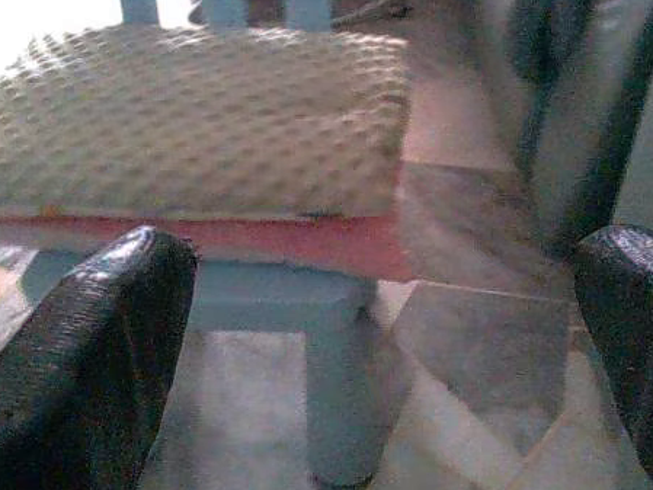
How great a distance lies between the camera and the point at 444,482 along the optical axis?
662 mm

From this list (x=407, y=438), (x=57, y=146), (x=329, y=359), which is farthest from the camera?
(x=407, y=438)

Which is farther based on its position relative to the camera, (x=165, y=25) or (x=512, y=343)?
(x=512, y=343)

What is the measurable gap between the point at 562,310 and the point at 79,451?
0.84 meters

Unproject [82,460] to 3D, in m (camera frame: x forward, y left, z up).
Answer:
(0.066, 0.026, -0.023)

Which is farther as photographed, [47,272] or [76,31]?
[76,31]

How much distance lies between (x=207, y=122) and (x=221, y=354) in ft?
1.37

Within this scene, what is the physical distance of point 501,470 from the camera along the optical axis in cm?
67.0

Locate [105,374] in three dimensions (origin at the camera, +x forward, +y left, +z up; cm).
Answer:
(7.1, 2.5, -1.5)

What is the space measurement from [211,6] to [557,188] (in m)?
0.49

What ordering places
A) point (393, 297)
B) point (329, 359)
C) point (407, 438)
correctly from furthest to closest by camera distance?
1. point (393, 297)
2. point (407, 438)
3. point (329, 359)

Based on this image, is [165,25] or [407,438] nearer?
[165,25]

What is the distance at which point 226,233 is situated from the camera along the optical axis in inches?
17.45

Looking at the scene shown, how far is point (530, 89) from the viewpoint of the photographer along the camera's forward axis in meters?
0.81

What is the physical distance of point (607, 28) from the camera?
0.61 meters

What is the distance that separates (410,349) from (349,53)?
0.41 metres

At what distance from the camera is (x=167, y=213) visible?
1.413ft

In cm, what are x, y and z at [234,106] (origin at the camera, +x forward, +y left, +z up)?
(46.9, 7.2, 11.0)

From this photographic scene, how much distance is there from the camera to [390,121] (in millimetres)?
451

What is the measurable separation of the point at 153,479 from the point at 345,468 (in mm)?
216

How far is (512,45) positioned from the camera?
775mm

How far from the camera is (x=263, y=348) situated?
2.628 ft

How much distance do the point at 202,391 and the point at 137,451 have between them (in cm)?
70.4
